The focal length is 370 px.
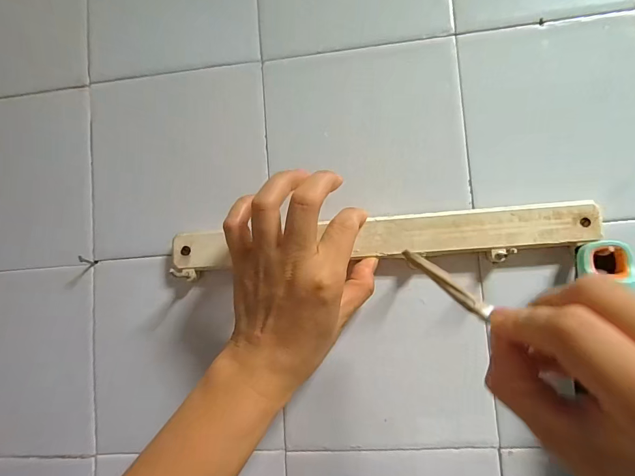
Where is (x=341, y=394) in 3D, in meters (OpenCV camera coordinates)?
(0.018, 0.120, 0.281)

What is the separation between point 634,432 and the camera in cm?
11.7

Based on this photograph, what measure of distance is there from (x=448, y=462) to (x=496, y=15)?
0.337 meters

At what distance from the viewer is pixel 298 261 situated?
218 millimetres

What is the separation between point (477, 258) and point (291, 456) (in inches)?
8.07

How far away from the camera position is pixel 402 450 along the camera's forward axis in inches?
10.59

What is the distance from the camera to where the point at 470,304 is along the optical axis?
18.8cm

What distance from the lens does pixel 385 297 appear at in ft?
0.918

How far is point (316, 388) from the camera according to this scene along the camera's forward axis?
283 mm

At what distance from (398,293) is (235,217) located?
0.439ft

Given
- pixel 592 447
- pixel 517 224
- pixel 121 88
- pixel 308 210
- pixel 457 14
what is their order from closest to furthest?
1. pixel 592 447
2. pixel 308 210
3. pixel 517 224
4. pixel 457 14
5. pixel 121 88

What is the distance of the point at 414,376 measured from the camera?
0.901 feet

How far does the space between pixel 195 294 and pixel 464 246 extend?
210mm

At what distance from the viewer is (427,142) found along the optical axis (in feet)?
0.941

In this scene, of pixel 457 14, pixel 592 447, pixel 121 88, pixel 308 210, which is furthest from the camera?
pixel 121 88

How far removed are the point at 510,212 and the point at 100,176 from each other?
332 mm

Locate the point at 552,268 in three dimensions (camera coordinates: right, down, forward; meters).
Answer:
(0.169, 0.022, 0.264)

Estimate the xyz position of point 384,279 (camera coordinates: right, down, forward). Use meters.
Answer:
(0.051, 0.032, 0.279)

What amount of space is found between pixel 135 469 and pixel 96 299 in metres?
0.154

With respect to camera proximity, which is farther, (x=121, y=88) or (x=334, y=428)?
(x=121, y=88)

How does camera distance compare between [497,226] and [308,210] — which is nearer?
[308,210]

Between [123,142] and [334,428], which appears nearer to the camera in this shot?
[334,428]

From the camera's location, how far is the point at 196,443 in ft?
0.668
